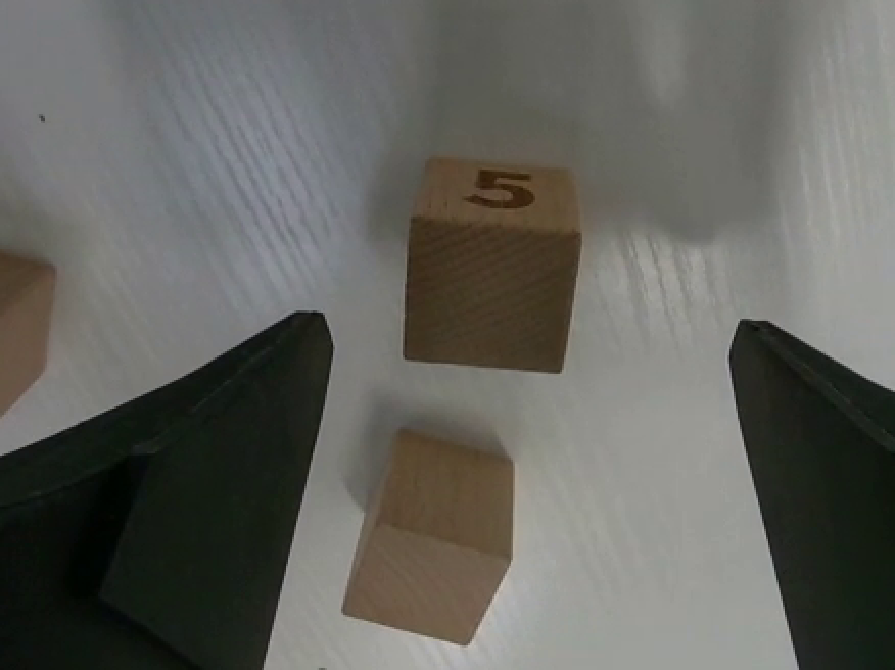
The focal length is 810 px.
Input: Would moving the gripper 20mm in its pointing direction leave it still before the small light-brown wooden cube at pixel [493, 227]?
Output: No
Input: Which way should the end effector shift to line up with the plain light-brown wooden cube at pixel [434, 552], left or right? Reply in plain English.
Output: To reach the plain light-brown wooden cube at pixel [434, 552], the hand has to go left.
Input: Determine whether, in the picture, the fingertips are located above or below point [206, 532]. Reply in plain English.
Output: The fingertips appear above point [206, 532] in the picture.
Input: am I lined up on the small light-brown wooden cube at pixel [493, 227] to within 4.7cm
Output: Yes
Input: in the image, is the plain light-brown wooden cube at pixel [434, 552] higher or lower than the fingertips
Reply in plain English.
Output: In the image, the plain light-brown wooden cube at pixel [434, 552] appears lower than the fingertips.
